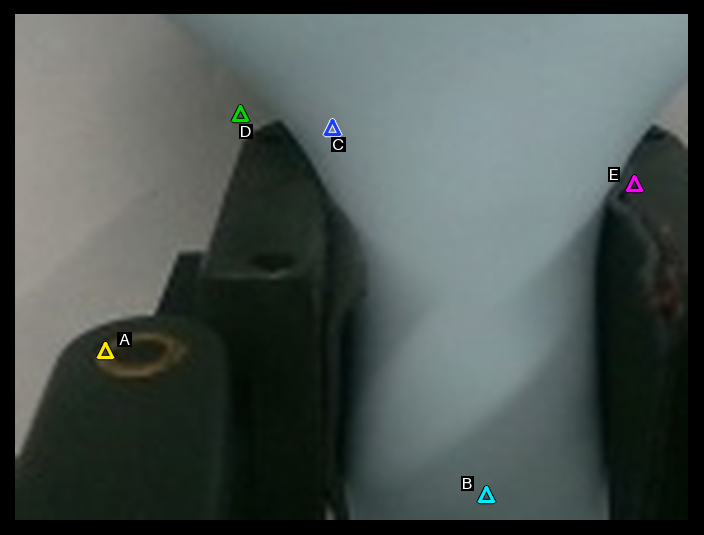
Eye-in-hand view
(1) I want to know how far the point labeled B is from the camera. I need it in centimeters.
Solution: Roughly 7.9 centimeters.
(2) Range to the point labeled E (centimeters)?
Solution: Roughly 8.1 centimeters.
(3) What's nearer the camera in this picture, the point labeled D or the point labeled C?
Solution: The point labeled C.
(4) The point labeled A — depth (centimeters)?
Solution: Roughly 7.3 centimeters.
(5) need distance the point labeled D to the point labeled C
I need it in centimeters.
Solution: Roughly 3.5 centimeters.
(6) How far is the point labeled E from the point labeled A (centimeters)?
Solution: Roughly 4.3 centimeters.
